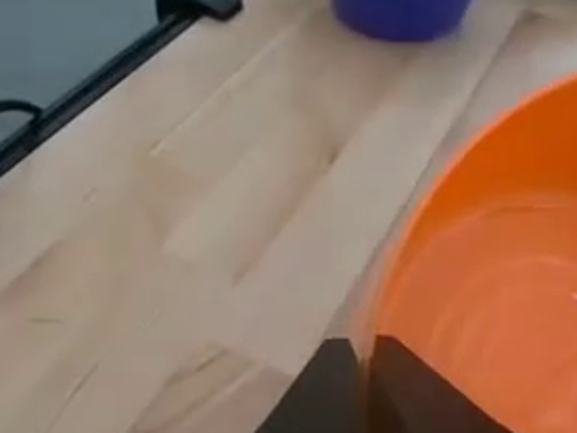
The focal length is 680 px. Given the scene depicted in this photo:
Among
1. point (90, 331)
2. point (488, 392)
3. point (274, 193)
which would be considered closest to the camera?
point (488, 392)

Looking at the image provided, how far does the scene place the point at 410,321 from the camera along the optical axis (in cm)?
13.5

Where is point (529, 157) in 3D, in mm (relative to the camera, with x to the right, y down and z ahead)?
(49, -12, 140)

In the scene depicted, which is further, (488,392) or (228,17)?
(228,17)

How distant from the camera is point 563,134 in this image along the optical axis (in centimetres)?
13.7

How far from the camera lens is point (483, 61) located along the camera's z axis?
18.25 inches

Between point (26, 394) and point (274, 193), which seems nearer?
point (26, 394)

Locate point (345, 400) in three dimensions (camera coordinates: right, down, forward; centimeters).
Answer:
(0.7, 2.2, 8.0)

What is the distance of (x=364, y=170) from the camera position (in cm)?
38.0

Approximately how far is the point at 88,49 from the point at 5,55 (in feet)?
0.799

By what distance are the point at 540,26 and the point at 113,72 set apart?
11.99 inches

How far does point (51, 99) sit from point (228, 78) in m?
0.110

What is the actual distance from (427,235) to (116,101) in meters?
0.319

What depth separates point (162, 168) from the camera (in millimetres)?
376

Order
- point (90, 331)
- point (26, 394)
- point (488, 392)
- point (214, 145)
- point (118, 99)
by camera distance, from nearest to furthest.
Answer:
point (488, 392) < point (26, 394) < point (90, 331) < point (214, 145) < point (118, 99)

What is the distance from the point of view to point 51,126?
0.398 metres

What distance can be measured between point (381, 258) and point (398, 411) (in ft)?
0.844

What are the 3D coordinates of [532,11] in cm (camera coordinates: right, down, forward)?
(18.3, -15.3, 51.6)

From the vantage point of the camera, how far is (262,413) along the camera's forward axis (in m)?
0.271

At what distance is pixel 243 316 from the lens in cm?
30.5

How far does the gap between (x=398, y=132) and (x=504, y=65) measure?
0.110 meters

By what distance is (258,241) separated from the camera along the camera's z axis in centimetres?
33.9
